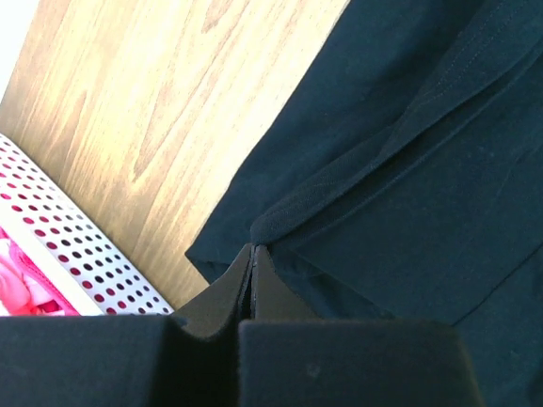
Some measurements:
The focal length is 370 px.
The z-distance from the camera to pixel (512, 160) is 207 mm.
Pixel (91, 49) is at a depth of 284 mm.
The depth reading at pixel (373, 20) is 212 mm.
